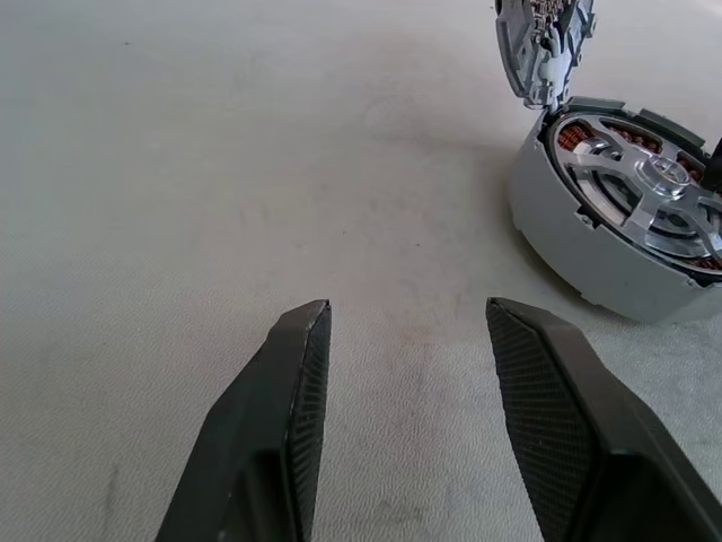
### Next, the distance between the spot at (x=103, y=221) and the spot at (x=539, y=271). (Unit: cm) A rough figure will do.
approx. 14 cm

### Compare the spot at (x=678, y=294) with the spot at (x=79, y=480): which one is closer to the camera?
the spot at (x=79, y=480)

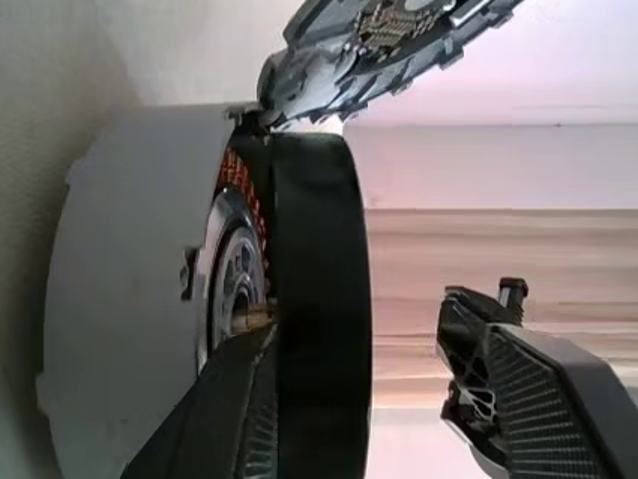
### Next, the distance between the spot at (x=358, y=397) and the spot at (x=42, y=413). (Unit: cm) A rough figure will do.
approx. 6 cm

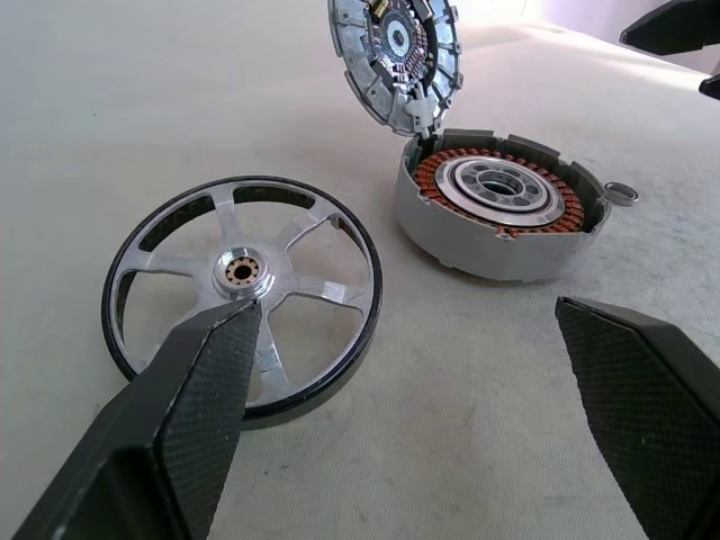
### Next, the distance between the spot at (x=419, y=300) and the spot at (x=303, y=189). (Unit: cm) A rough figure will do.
approx. 6 cm

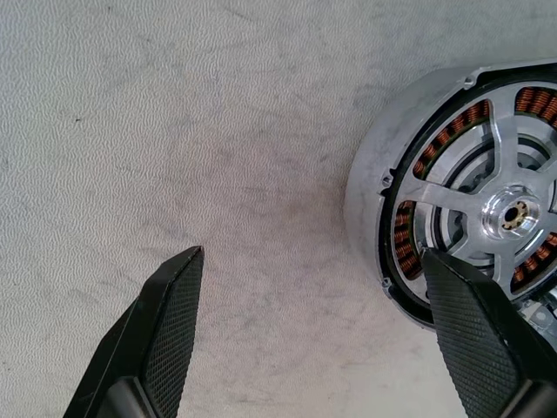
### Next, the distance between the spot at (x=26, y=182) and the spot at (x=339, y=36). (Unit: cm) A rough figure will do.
approx. 12 cm

